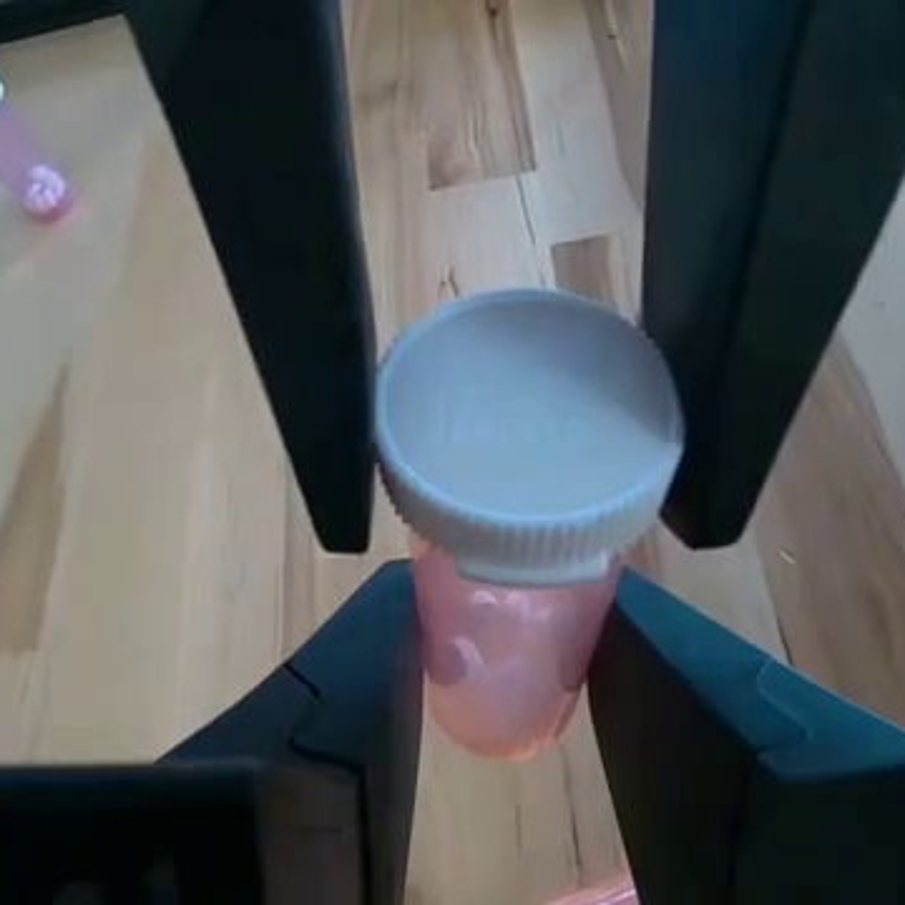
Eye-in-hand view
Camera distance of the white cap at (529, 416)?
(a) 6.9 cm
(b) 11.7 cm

(a)

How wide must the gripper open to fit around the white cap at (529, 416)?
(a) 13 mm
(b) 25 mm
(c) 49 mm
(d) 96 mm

(b)

